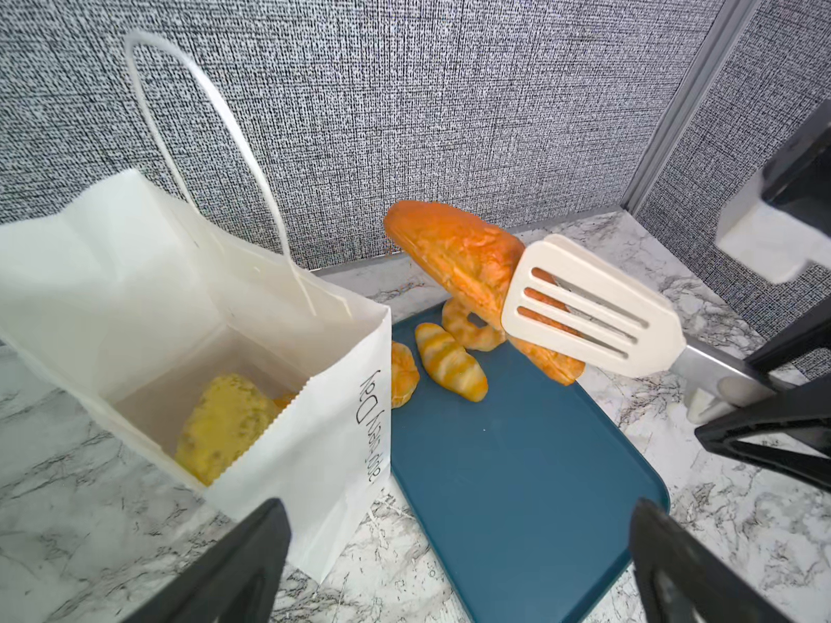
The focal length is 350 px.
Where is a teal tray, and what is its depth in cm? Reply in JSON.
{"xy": [521, 476], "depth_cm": 40.9}
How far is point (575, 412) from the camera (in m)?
0.468
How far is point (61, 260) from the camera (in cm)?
21.6
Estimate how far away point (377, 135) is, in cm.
49.6
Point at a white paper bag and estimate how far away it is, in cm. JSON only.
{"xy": [134, 301], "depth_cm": 26.3}
